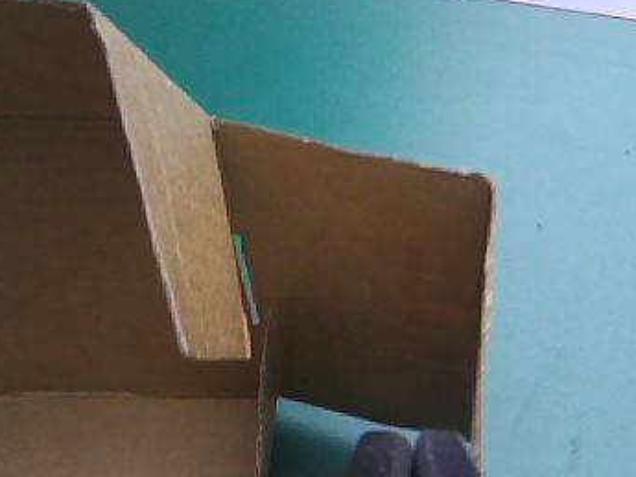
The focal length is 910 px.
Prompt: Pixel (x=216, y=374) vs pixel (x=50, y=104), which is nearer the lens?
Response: pixel (x=50, y=104)

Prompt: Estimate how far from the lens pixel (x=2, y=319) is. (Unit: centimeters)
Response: 42.0

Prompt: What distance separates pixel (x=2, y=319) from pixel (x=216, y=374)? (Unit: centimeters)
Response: 10.1

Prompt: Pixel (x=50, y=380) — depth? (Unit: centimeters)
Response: 46.2

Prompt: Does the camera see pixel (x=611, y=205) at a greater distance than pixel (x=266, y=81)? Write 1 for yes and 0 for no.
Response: 0

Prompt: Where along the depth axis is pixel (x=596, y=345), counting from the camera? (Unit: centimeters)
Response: 48.7

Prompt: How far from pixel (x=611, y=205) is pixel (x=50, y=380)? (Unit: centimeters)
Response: 33.7

